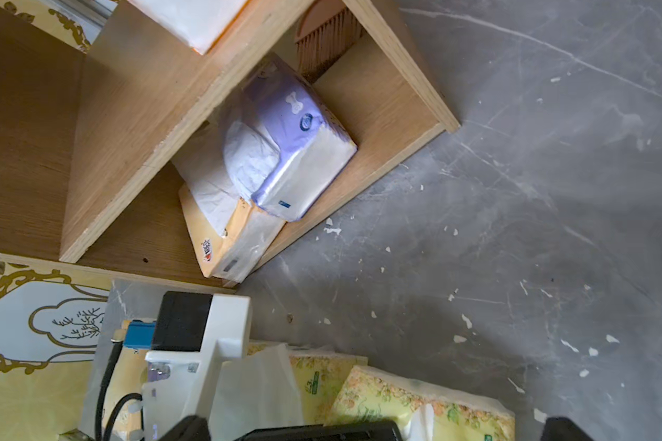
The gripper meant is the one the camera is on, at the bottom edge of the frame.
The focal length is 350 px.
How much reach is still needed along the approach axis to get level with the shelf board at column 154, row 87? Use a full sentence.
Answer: The axial distance from the jaws to the shelf board at column 154, row 87 is 8.4 in.
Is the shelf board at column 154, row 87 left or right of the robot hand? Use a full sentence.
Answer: To line up with the shelf board at column 154, row 87, the gripper must shift left.
